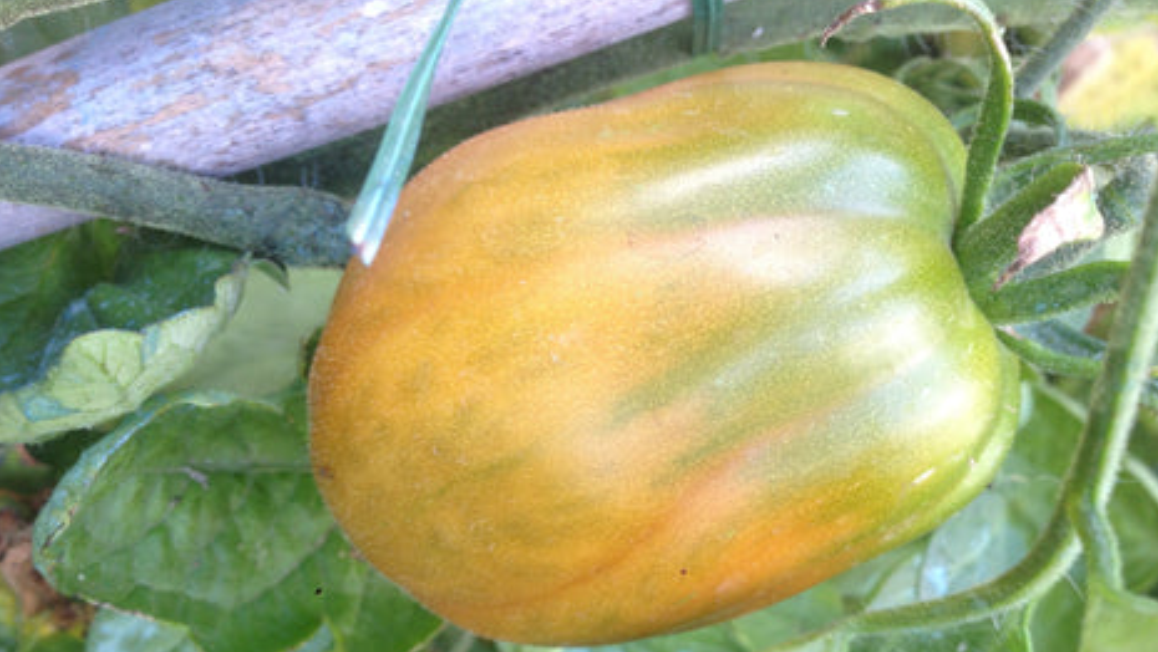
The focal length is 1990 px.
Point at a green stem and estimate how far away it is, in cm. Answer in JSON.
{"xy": [987, 593], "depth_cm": 23.2}
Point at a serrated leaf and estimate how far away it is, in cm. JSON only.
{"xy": [220, 536], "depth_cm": 28.5}
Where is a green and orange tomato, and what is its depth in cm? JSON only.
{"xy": [663, 357], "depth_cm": 22.2}
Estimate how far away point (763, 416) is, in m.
0.224
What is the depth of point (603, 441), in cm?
22.4
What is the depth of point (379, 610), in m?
0.292
